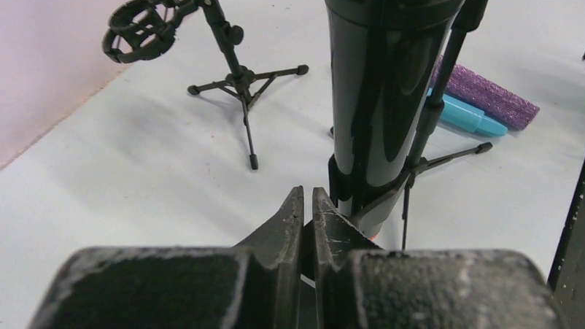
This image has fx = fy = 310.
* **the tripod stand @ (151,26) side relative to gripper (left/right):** left
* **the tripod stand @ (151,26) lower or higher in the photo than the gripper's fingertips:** higher
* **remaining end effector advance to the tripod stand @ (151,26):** 9.3 in
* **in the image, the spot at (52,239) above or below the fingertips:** below
